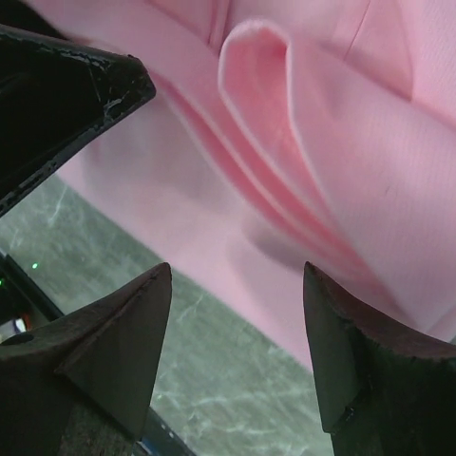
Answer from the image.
How far apart sideways are the gripper tips and the pink cloth @ (360, 138), and in what direction in m?
right by 0.041
how far ahead along the gripper direction is the pink cloth @ (360, 138)
In m, please. Digits only.
0.018
